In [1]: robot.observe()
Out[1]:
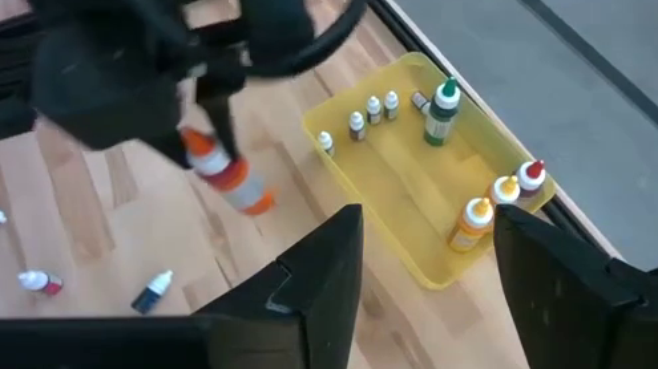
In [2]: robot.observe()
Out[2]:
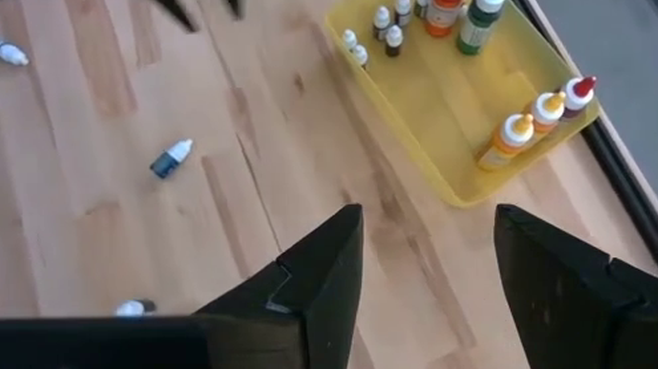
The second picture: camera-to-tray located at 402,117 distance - 49.1 cm
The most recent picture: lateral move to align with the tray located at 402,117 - left 0.4 cm
